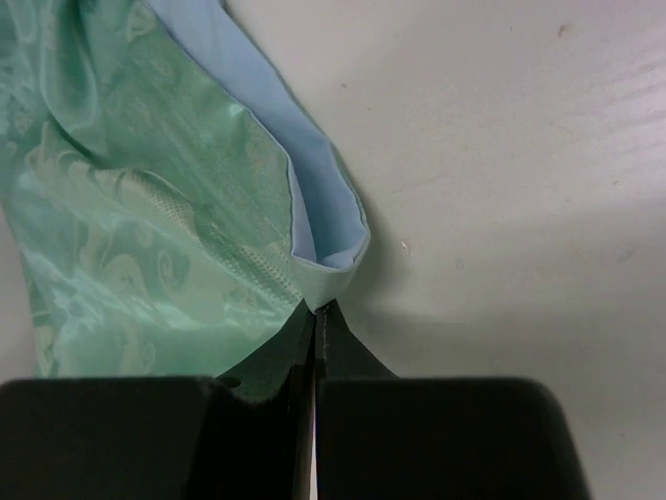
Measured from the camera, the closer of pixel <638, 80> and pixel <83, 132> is pixel <638, 80>.
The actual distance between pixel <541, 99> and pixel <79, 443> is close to 0.127 meters.
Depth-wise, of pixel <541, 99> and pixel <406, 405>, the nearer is pixel <406, 405>.
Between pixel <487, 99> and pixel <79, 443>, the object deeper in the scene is pixel <487, 99>.
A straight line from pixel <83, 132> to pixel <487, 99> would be 0.266 meters long.
